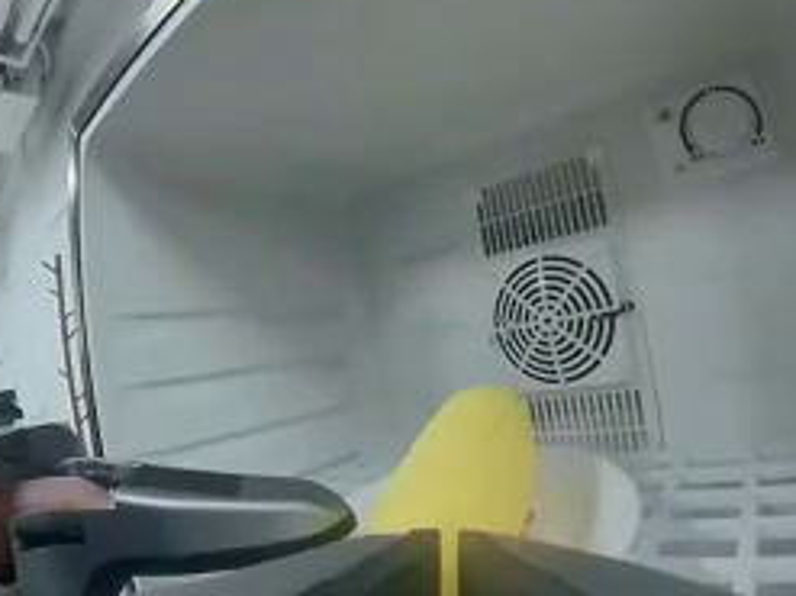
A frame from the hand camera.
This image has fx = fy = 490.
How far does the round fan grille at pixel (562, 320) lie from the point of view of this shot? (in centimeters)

29.5

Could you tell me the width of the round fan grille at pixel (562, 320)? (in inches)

3.2

